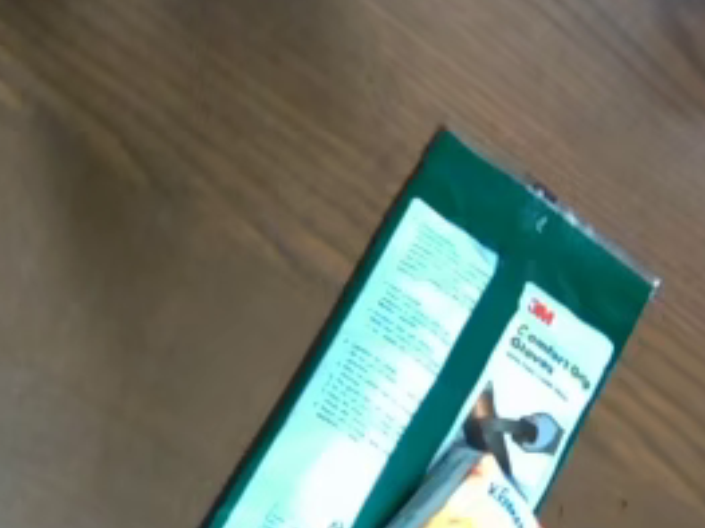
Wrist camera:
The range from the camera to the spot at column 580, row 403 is 45 centimetres.
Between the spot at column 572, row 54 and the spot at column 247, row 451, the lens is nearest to the spot at column 247, row 451.
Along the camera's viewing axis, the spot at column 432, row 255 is 42 centimetres out.
